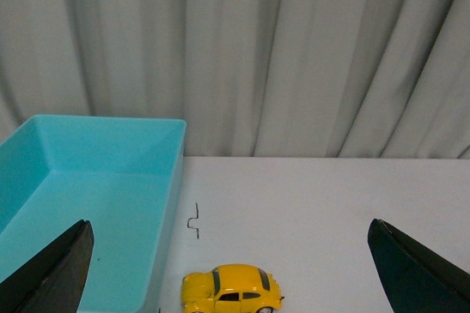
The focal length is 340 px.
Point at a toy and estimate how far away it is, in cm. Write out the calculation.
Location: (232, 291)
Edges: (181, 295), (279, 288)
Apparent size = √((279 − 181)² + (295 − 288)²) = 98 px
True size ≈ 10.1 cm
Depth = focal length × true size ÷ apparent size = 340 × 10.1 ÷ 98 = 35.0 cm
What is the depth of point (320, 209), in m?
0.50
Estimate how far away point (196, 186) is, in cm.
54.2
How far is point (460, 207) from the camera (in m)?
0.51
